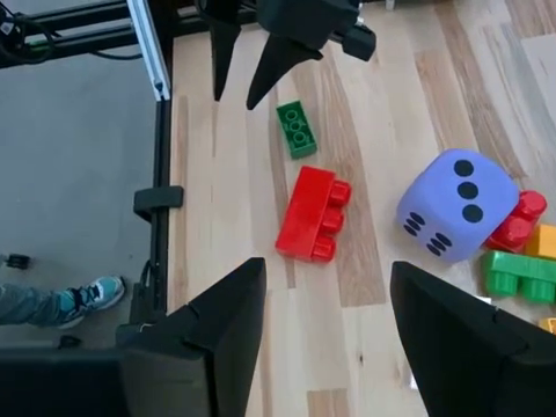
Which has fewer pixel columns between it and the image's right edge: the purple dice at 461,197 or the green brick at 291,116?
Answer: the purple dice
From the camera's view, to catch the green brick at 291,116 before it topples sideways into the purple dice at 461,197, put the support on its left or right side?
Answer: right
